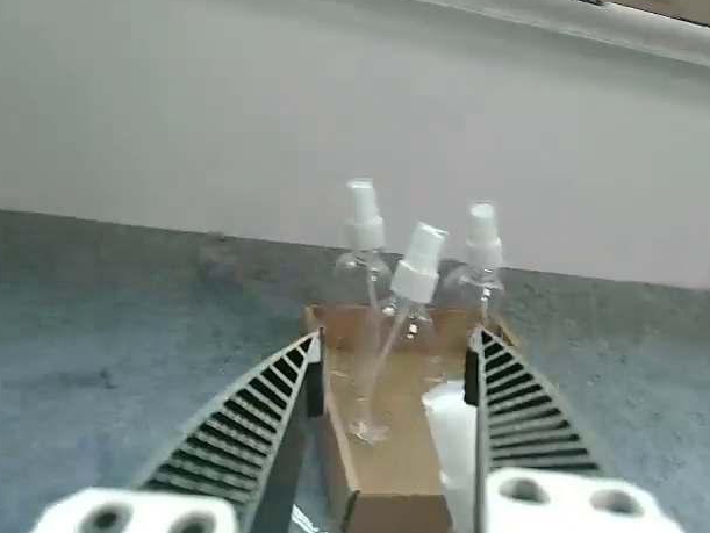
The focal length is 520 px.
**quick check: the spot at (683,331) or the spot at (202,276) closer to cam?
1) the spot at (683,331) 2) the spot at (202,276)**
2

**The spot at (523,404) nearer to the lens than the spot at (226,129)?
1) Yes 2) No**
1

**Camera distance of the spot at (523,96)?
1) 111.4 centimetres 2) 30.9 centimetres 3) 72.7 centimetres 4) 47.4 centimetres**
4

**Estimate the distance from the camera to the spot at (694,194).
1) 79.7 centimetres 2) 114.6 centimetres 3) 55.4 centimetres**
3

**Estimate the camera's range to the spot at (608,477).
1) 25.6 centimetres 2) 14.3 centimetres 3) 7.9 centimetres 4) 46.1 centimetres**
3

